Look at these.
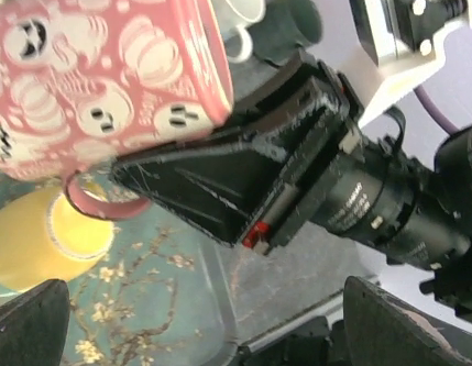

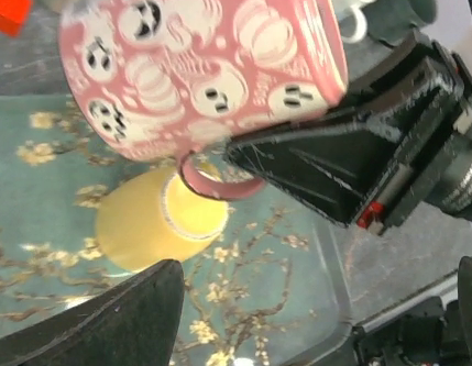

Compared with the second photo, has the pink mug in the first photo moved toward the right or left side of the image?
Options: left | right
left
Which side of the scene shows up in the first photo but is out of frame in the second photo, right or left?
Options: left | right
right
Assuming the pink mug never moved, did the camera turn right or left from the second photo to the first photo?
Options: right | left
right
